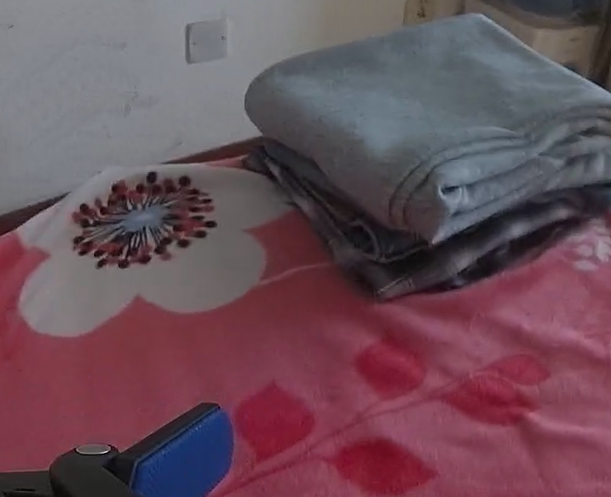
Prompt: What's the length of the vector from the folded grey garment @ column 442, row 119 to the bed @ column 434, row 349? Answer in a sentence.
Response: The folded grey garment @ column 442, row 119 and the bed @ column 434, row 349 are 15.1 cm apart.

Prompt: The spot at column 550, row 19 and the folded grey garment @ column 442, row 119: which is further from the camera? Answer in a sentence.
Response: Comparing how far the spot at column 550, row 19 and the folded grey garment @ column 442, row 119 are from the camera, the farther is the spot at column 550, row 19.

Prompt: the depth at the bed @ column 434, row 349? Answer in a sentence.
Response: Judging by eye, the bed @ column 434, row 349 is 38.8 cm from the camera.

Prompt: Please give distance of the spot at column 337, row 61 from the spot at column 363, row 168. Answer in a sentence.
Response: A straight line from the spot at column 337, row 61 to the spot at column 363, row 168 would be 15.5 cm long.

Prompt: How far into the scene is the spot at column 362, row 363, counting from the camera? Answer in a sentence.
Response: The depth of the spot at column 362, row 363 is 38.2 cm.

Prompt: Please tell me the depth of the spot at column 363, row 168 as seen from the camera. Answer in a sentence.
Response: The camera sees the spot at column 363, row 168 at a depth of 37.1 cm.

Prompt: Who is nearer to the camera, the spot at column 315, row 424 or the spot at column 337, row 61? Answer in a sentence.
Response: Of the spot at column 315, row 424 and the spot at column 337, row 61, the one in front from the camera's view is the spot at column 315, row 424.

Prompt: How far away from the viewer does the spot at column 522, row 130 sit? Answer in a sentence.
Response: From where the picture was taken, the spot at column 522, row 130 is about 38.7 cm away.

